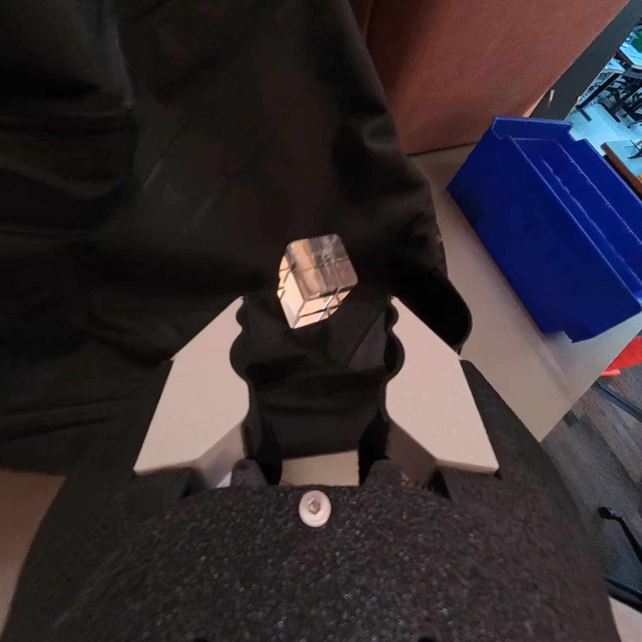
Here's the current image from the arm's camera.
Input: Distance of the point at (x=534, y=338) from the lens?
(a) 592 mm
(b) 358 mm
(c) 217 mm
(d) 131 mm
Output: b
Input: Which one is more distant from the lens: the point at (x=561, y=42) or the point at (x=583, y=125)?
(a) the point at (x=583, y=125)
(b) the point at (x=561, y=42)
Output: a
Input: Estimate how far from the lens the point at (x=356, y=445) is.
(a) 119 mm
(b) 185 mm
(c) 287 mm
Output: b
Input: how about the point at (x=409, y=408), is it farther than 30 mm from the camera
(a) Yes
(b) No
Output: a
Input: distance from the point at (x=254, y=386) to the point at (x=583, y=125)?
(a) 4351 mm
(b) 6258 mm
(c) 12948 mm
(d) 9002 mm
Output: b
